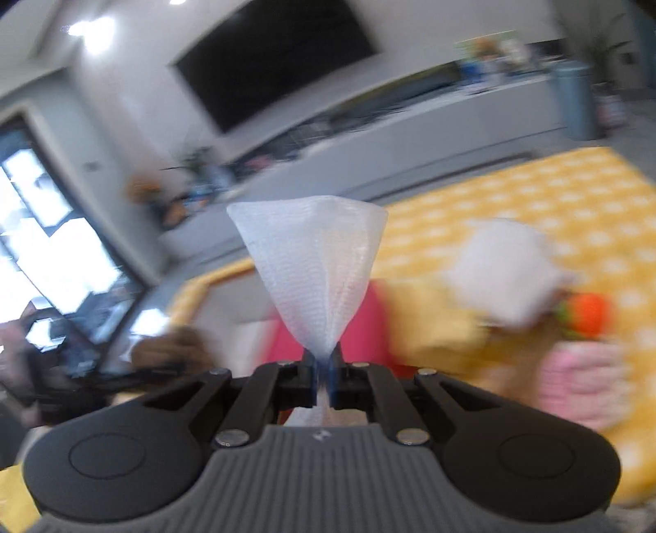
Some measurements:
### Of the two, point (156, 372) and point (230, 31), which is closest to the camera?
point (156, 372)

### What's the camera depth reading for point (144, 306) (feet)? Round it.
7

### So how far away from us is point (138, 321) in this picture (feet)? Round it.
7

### depth from camera for point (120, 171)
Give it in feet. Round it.
7

### Let me check the distance from point (525, 134) to point (230, 31). Give it in feet. Round it.
6

### What is the depth value of point (525, 134) (feet)? Round it.
4

